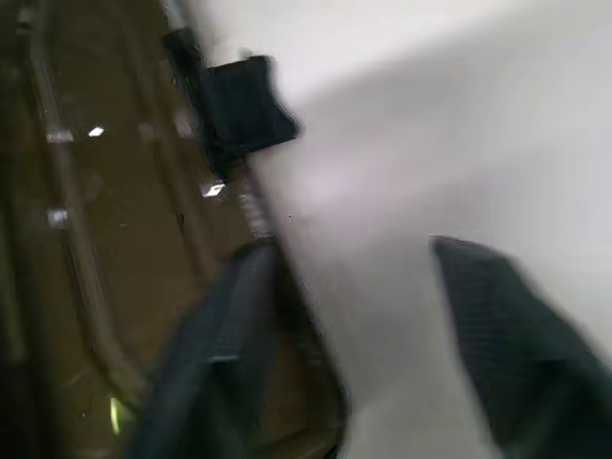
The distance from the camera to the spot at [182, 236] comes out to 10 cm.
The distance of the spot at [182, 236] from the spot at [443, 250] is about 7 cm.
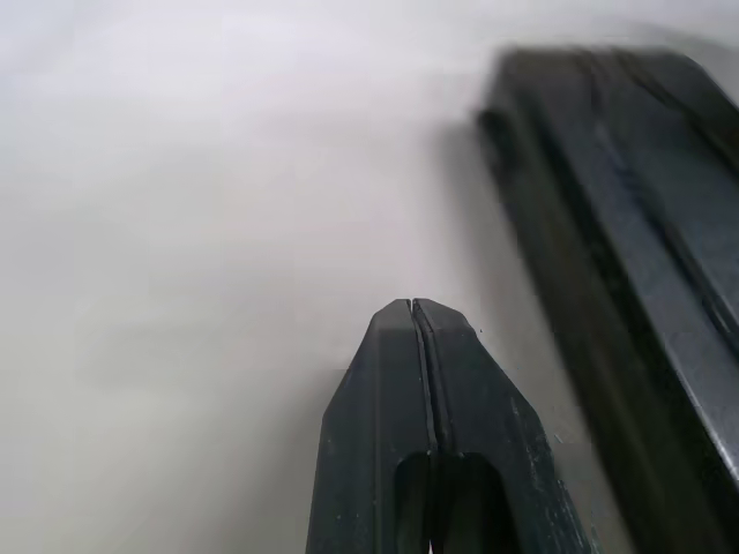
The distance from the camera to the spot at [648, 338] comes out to 9 cm.
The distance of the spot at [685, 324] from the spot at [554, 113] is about 7 cm.
